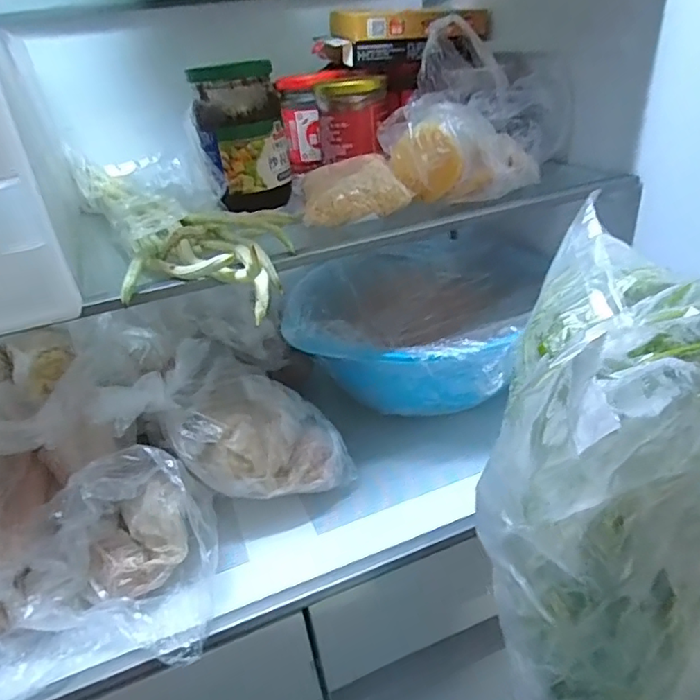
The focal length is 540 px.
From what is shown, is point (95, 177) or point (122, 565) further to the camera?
point (95, 177)

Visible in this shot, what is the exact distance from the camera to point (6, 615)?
1.229ft

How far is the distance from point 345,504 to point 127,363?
217 millimetres

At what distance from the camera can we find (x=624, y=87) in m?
0.46

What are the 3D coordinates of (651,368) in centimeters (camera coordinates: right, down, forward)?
(10.5, 0.6, 18.8)

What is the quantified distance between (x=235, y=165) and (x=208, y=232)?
0.07m

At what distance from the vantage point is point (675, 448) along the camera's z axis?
194 millimetres

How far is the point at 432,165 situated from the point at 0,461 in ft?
1.32

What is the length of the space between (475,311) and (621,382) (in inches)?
15.15

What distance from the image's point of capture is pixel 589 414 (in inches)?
6.01

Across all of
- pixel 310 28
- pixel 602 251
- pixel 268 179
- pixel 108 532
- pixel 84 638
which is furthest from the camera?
pixel 310 28

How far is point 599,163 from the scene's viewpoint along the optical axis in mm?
500

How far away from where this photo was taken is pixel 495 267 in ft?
2.03

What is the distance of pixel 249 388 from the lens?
0.45 m

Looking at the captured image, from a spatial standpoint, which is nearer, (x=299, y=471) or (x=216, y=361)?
(x=299, y=471)

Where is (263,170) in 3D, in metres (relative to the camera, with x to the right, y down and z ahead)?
(-0.075, -0.155, 0.470)

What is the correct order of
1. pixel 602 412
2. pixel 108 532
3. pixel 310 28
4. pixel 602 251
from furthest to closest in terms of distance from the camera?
pixel 310 28 → pixel 108 532 → pixel 602 251 → pixel 602 412

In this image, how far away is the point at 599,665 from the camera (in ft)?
0.83

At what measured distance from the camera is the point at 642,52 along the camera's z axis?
433 millimetres

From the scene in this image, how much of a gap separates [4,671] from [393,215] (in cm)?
42.3

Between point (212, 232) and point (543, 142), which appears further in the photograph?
point (543, 142)

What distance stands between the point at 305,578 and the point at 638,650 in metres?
0.21

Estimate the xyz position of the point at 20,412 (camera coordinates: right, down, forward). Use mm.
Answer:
(-243, 46, 400)
